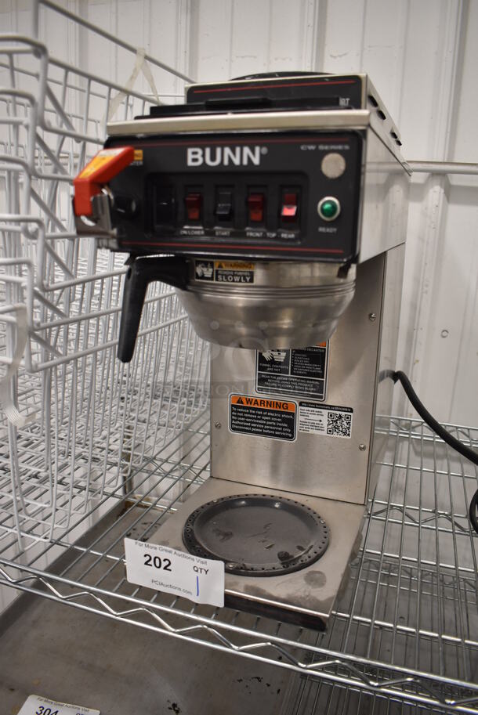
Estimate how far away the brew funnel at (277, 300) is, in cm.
54.0
